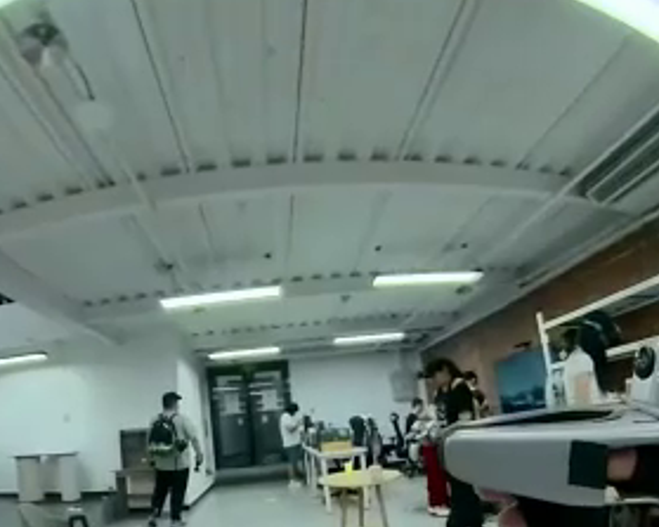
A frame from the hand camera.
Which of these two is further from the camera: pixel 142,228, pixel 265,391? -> Pixel 265,391
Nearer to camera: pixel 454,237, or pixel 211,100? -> Pixel 211,100
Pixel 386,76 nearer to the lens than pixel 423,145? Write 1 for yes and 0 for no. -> 1
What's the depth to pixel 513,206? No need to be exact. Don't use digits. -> Twelve feet
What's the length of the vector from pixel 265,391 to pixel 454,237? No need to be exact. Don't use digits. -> Eleven feet
